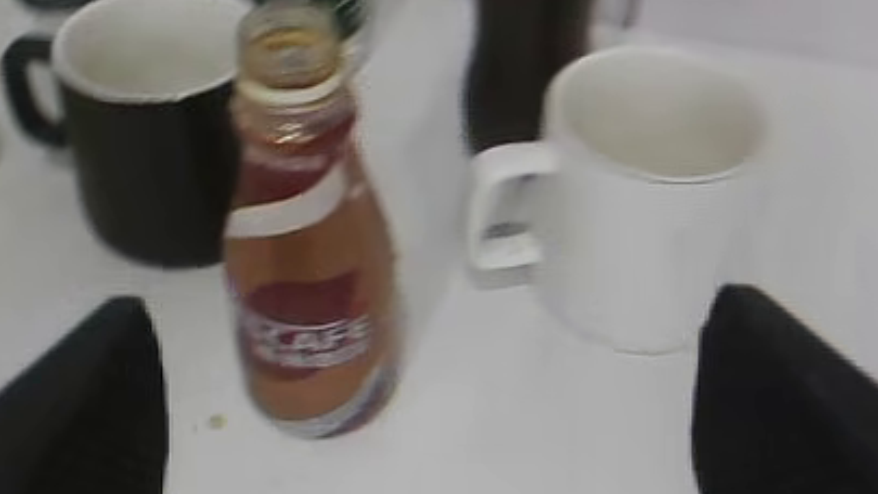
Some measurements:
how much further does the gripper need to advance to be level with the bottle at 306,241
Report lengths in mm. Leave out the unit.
161
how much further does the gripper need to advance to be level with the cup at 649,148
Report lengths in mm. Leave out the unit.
255
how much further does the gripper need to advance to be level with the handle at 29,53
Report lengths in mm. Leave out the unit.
315
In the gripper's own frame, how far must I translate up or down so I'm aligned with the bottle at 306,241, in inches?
down 2.8
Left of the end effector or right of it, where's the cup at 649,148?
right
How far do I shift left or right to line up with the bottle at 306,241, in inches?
left 1.3
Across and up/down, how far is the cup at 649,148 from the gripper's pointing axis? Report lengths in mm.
right 83; down 87
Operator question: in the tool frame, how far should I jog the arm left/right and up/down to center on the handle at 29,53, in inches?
left 6.2; down 2.7
